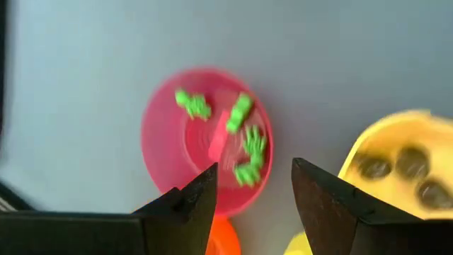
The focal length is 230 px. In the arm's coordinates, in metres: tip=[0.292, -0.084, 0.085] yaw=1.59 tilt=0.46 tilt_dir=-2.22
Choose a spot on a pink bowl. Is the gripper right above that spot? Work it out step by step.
Pink bowl: at (177, 137)
Where the gripper would land: (281, 144)
Error right in the image: about -0.102 m
Error up in the image: about 0.003 m
Image right, in the arm's axes = (cos(yaw), sin(yaw)) = (cos(1.59), sin(1.59)) = (-0.019, 1.000)
Image up, in the arm's axes = (-sin(yaw), cos(yaw)) = (-1.000, -0.019)
Move = error right * image right + error up * image up = -0.102 * (-0.019, 1.000) + 0.003 * (-1.000, -0.019) = (-0.001, -0.102) m
New position = tip + move = (0.292, -0.084) + (-0.001, -0.102) = (0.291, -0.186) m
Distance to move = sqrt((-0.001)^2 + (-0.102)^2) = 0.102 m
Lined up (within 0.02 m)? 0.102 >= 0.02, so no
